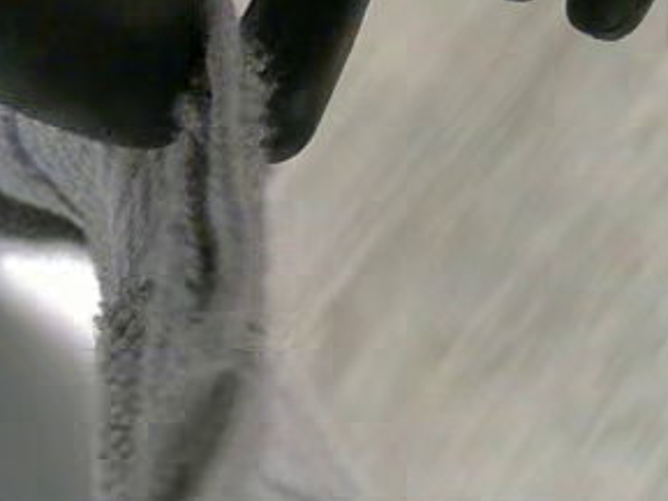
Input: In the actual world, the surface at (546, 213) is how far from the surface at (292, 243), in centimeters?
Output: 20.0 cm
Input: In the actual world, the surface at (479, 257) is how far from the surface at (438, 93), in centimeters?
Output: 12.8 cm
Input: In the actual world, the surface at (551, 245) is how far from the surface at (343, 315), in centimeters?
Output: 16.4 cm
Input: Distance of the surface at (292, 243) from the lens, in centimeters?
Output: 73.4 cm
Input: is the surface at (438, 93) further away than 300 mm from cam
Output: yes
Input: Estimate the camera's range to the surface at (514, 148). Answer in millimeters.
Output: 669 mm
